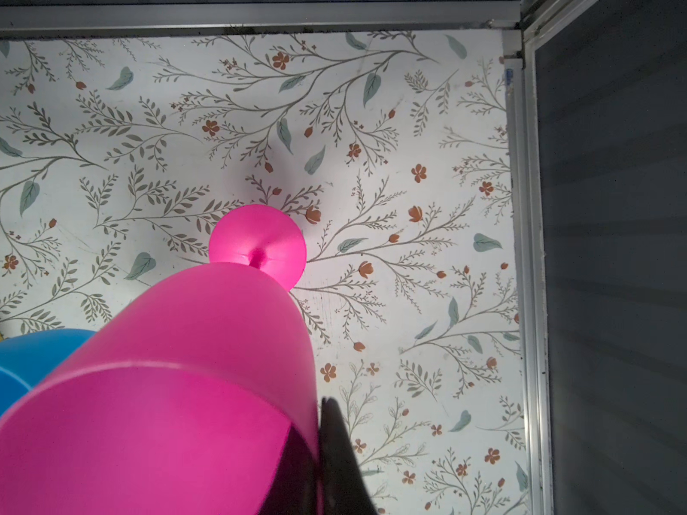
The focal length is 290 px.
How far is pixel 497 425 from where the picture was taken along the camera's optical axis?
1.076 ft

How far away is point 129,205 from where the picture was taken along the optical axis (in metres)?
0.260

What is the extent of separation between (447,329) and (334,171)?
0.194 meters

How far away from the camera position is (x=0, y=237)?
24.1 centimetres

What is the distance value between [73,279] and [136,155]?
126mm

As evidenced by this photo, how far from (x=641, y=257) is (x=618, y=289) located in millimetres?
36

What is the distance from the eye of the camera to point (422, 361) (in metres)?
0.312

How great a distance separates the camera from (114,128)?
25.5 cm

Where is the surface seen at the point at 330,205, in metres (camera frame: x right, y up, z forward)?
(-0.015, 0.050, 0.291)

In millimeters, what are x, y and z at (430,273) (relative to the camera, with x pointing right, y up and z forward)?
(88, -15, 310)

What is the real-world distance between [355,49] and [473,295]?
10.50 inches

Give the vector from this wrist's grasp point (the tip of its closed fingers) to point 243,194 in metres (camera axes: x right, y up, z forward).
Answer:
(-0.090, 0.107, 0.182)

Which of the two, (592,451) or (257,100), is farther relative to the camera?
(592,451)

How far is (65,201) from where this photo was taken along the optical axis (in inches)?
9.84

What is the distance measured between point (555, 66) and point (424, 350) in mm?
335

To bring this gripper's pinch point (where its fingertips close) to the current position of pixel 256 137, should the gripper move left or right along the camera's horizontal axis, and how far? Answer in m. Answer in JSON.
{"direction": "left", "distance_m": 0.077}

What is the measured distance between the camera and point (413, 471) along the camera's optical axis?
31.5 centimetres

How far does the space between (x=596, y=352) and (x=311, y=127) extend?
1.205ft

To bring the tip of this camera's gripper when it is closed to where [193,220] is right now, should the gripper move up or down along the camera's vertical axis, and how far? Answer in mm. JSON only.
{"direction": "up", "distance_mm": 82}

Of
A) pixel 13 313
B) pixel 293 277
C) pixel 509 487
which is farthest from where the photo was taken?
pixel 509 487

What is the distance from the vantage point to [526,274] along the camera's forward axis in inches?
13.65

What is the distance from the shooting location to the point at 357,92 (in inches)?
11.47

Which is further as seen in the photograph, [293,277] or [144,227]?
[144,227]

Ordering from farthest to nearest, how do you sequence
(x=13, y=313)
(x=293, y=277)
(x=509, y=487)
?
1. (x=509, y=487)
2. (x=13, y=313)
3. (x=293, y=277)

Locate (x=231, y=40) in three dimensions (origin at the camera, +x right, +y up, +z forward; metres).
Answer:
(-0.110, 0.200, 0.269)

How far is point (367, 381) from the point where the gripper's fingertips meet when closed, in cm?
22.3
